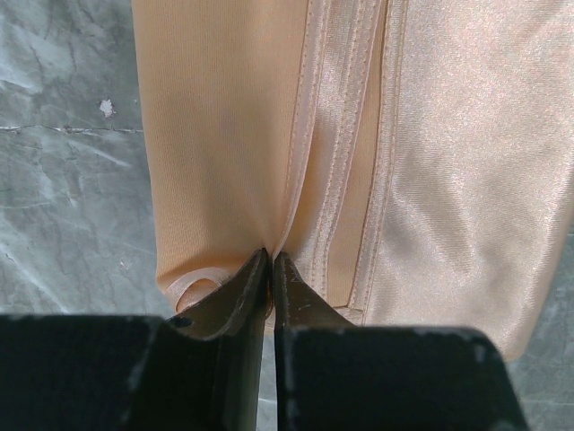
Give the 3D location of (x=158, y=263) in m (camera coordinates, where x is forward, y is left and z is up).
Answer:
(0.148, 0.054, -0.019)

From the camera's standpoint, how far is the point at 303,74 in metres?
0.120

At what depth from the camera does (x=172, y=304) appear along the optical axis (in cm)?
14.3

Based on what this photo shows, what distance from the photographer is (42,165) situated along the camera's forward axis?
0.138 metres

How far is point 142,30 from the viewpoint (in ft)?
0.388

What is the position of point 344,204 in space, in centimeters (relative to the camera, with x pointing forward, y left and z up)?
(13.8, -2.3, 0.5)

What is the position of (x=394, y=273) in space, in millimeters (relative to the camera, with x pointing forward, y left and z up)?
(150, -46, -24)

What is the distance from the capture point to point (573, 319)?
0.172 m

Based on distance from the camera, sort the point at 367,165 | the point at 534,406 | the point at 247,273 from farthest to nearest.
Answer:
the point at 534,406 → the point at 367,165 → the point at 247,273

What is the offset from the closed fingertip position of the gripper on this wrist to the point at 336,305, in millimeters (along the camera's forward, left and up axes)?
(6, -28, -21)

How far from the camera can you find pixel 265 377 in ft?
0.171

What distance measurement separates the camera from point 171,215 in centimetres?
14.0

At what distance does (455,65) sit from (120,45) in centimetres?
11.9

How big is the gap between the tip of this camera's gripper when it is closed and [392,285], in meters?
0.054

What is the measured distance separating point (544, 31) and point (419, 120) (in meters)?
0.049

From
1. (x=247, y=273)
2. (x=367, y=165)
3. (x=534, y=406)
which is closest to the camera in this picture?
(x=247, y=273)

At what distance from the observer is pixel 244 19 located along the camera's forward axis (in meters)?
0.115

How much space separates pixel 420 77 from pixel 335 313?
92 millimetres

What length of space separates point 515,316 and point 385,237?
0.072 metres

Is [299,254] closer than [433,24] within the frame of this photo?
No

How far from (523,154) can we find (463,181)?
24mm

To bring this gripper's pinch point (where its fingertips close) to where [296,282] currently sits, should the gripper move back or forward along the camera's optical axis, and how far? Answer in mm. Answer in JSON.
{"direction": "back", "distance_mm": 44}

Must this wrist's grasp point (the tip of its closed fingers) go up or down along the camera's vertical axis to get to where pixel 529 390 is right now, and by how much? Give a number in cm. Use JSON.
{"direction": "down", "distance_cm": 7.6}

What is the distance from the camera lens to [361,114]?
126 mm

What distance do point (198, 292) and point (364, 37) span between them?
111 millimetres

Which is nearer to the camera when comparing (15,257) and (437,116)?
(437,116)

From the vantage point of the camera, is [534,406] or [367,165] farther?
[534,406]
